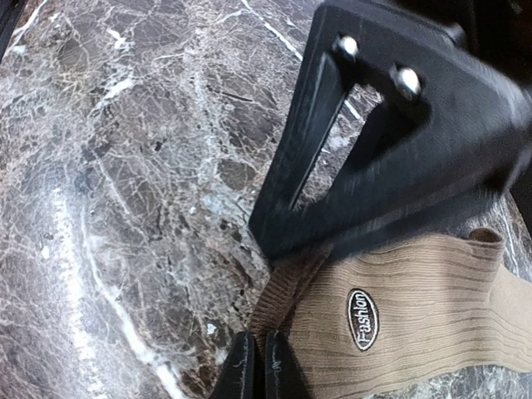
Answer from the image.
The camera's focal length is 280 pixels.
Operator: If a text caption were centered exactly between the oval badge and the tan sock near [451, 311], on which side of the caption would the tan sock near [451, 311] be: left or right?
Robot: Right.
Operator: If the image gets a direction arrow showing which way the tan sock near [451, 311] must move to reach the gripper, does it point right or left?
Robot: Left.
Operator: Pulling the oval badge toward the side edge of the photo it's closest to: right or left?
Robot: Right.
